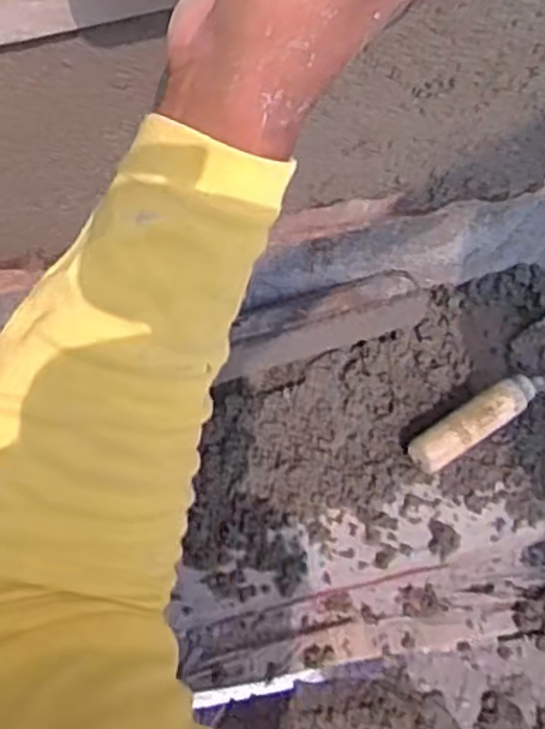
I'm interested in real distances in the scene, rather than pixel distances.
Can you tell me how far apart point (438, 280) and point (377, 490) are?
0.225 metres

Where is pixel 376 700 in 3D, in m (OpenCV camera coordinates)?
(0.082, 0.272, 0.721)

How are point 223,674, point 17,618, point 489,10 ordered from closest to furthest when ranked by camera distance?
point 17,618 < point 489,10 < point 223,674

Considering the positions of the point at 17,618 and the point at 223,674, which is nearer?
the point at 17,618

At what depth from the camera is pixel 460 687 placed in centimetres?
73.4

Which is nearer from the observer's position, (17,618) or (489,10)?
(17,618)

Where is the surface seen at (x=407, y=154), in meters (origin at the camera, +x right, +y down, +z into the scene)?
(0.089, -0.143, 0.530)

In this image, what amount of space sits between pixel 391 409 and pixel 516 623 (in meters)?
0.209

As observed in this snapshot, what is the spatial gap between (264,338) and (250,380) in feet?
0.179

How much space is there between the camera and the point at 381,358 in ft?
2.474

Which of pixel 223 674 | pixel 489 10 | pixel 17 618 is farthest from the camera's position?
pixel 223 674

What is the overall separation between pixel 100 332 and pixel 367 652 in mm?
534

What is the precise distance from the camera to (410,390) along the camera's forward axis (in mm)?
763

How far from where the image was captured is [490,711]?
727 millimetres

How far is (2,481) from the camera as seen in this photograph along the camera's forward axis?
310mm

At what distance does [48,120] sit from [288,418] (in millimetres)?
388

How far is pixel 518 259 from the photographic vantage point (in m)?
0.827

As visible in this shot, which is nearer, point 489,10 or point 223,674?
point 489,10

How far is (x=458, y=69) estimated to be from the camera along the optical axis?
0.465 metres

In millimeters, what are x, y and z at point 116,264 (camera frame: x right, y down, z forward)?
(-57, -37, 283)

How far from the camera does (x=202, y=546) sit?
2.219ft

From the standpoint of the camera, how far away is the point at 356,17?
251mm

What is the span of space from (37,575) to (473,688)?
52.7cm
